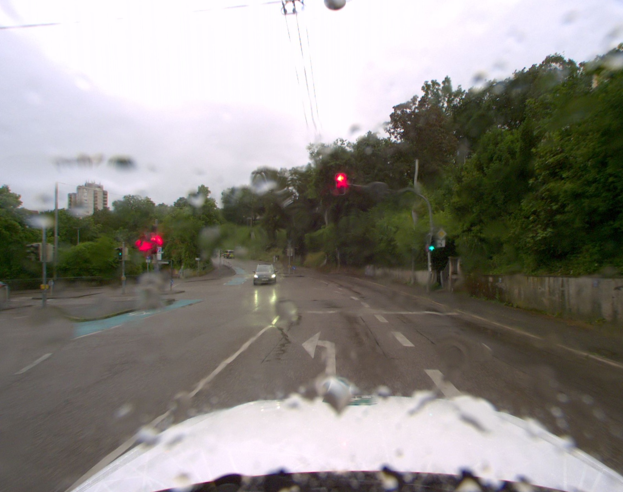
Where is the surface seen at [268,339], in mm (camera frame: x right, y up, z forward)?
(-909, -2036, 7227)

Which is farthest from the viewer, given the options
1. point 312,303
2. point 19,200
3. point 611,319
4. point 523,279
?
point 19,200

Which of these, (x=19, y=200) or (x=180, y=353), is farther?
(x=19, y=200)

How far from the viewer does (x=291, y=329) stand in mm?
8512

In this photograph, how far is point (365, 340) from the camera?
22.5 ft

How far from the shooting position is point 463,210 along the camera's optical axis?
1796 cm

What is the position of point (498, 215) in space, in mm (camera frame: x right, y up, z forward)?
(8829, 1408, 14750)

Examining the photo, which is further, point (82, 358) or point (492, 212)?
point (492, 212)

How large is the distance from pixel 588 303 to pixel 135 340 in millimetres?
11782

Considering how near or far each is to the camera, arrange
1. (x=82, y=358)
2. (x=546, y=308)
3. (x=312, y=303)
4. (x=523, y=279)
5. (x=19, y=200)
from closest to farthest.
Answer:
1. (x=82, y=358)
2. (x=546, y=308)
3. (x=523, y=279)
4. (x=312, y=303)
5. (x=19, y=200)

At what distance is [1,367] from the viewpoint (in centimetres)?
617

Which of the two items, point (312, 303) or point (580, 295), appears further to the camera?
point (312, 303)

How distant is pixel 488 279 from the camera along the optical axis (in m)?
14.2

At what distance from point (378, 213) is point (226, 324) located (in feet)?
93.9

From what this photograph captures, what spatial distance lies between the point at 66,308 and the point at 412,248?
19.2 m

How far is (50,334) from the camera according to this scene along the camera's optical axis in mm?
9684

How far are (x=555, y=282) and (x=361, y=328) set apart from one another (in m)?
6.77

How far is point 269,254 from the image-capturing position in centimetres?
7479

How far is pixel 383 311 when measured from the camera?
11730mm

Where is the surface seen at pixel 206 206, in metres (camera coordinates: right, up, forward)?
(-13.76, 5.06, 46.48)

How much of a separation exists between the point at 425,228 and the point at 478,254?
18.6ft

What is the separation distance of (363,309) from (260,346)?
6.36m

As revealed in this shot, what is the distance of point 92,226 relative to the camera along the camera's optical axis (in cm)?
8552
